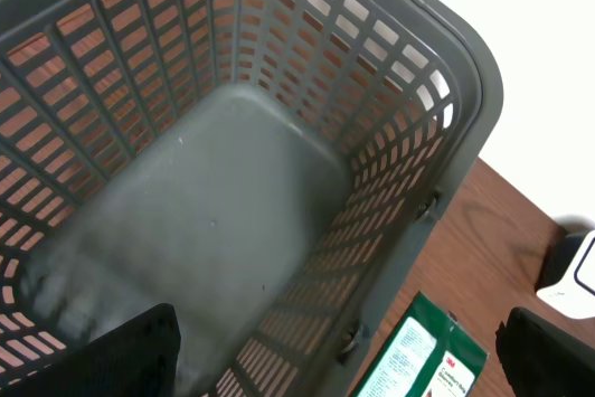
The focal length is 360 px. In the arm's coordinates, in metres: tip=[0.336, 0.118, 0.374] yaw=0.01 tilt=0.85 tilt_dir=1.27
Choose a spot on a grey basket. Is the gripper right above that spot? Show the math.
Grey basket: at (312, 103)
Spot straight below the gripper: (237, 326)
Gap right in the picture ≈ 0.062 m
Gap up in the picture ≈ 0.278 m
Picture right, in the arm's axes = (cos(yaw), sin(yaw)) = (cos(0.01), sin(0.01)) = (1.000, 0.010)
Picture up, in the arm's axes = (-sin(yaw), cos(yaw)) = (-0.010, 1.000)
Move = gap right × picture right + gap up × picture up = 0.062 × (1.000, 0.010) + 0.278 × (-0.010, 1.000) = (0.059, 0.279) m
New position = tip + move = (0.336, 0.118) + (0.059, 0.279) = (0.395, 0.397) m
Length of the move = √(0.059² + 0.279²) = 0.285 m
Lined up (within 0.02 m)? 0.285 ≥ 0.02, so no
